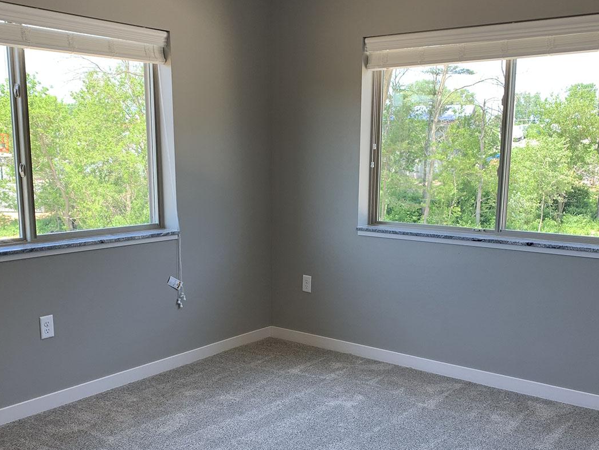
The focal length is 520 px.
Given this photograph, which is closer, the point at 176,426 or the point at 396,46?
the point at 176,426

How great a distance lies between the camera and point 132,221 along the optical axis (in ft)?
10.4

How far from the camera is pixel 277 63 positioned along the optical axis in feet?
12.1

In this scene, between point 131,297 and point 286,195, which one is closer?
point 131,297

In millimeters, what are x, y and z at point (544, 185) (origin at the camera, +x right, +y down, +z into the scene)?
(1377, -220, 2930)

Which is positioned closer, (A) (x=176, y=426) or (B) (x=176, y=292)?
(A) (x=176, y=426)

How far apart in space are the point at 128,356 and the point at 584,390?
2.54 m

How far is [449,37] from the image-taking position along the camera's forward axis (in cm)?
300

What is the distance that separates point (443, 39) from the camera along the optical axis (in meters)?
3.02

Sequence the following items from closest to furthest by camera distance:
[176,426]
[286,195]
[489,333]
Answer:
[176,426], [489,333], [286,195]

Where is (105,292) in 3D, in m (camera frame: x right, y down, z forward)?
(-1.08, 0.38, 2.92)

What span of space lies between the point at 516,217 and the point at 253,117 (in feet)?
6.03

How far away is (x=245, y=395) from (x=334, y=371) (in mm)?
625

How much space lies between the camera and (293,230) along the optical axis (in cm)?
377

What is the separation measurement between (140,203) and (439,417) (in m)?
2.10

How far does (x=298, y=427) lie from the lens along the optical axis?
256 cm

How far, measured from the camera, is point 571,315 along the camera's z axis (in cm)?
279

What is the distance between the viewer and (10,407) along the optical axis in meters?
2.56

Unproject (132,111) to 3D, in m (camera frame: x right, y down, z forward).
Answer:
(-0.99, -0.67, 3.11)

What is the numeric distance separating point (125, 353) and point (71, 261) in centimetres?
65

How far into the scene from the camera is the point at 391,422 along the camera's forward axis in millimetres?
2608

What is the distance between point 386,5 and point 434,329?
2.00 metres

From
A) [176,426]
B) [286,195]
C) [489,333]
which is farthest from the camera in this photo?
[286,195]
